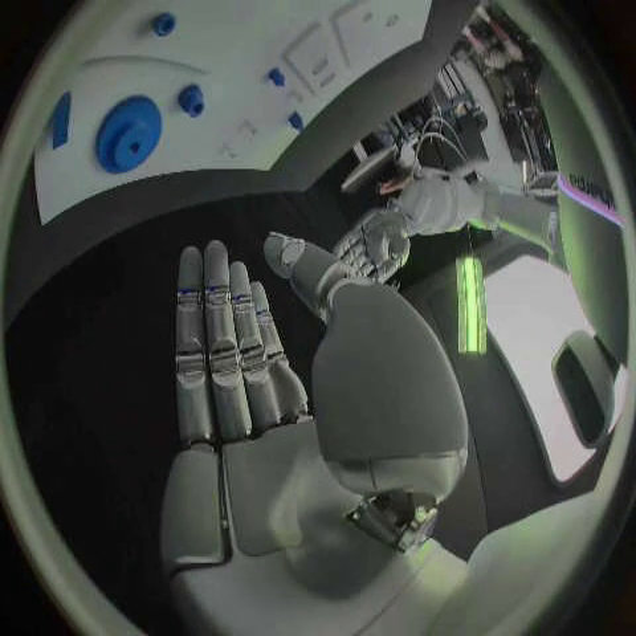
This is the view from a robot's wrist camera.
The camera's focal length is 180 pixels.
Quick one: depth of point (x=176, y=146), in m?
0.132 m.

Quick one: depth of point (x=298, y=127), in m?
0.239 m.

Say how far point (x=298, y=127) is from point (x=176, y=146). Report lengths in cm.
19.8 cm.

